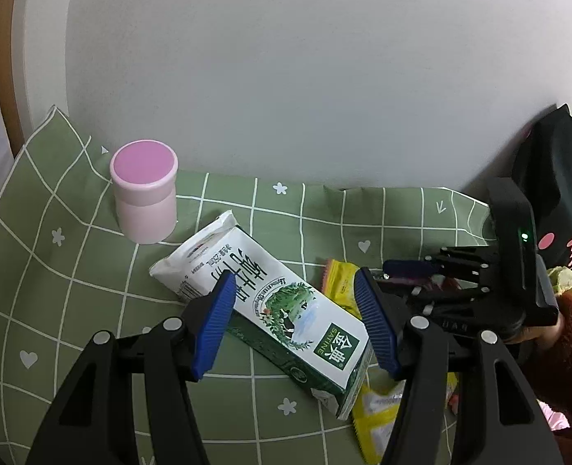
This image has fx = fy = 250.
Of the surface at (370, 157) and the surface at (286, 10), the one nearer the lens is the surface at (286, 10).
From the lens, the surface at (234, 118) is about 199 millimetres away.
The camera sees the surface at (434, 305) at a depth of 162 millimetres.
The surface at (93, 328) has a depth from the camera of 132 millimetres.
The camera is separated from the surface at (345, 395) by 148 millimetres.
